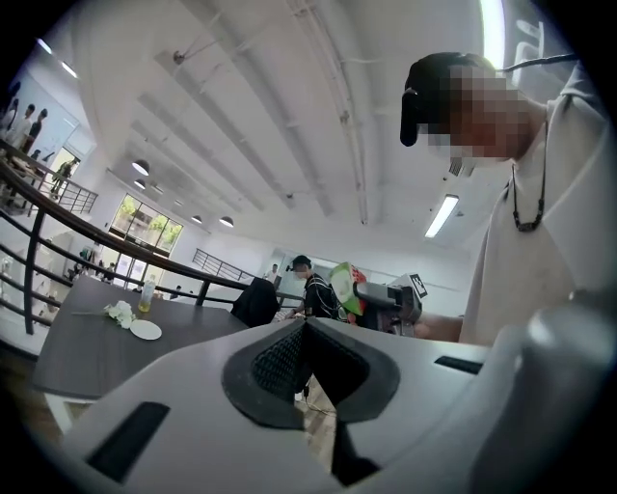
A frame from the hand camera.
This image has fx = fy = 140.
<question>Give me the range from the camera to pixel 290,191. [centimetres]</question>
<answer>427</answer>
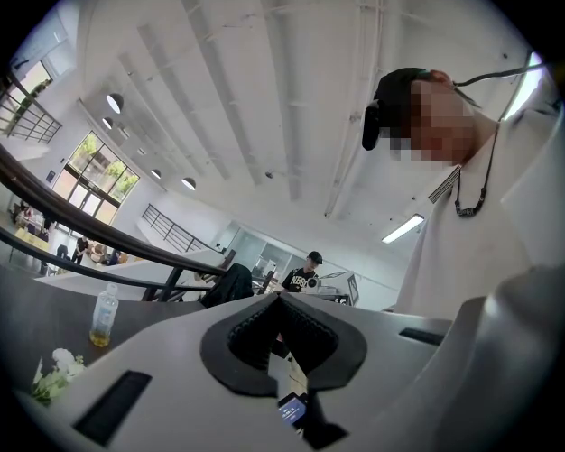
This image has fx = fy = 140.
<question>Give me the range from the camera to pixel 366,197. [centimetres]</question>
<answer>274</answer>
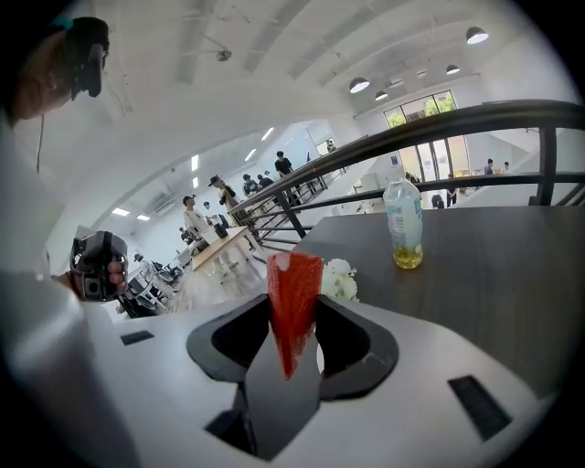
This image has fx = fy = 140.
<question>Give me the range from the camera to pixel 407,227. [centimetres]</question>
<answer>20</answer>
